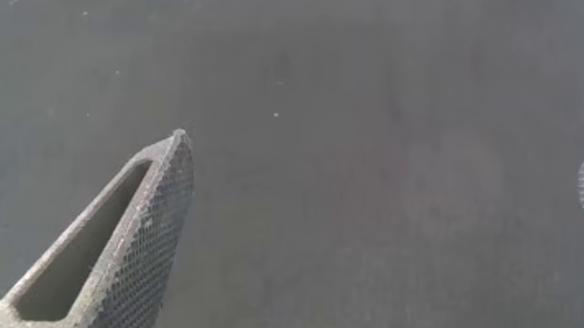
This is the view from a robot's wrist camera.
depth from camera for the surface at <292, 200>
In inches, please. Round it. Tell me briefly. The surface at <292, 200> sits 15 in from the camera.
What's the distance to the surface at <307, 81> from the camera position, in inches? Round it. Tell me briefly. The distance from the camera to the surface at <307, 81> is 18 in.
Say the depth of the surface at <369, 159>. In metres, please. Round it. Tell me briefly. Looking through the camera, the surface at <369, 159> is about 0.40 m away.
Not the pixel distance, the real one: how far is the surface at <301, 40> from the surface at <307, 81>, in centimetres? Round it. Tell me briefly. The surface at <301, 40> and the surface at <307, 81> are 6 cm apart.
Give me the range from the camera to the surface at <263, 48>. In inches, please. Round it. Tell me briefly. Seen from the camera, the surface at <263, 48> lies at a depth of 20 in.
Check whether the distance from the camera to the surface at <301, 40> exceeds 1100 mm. No.
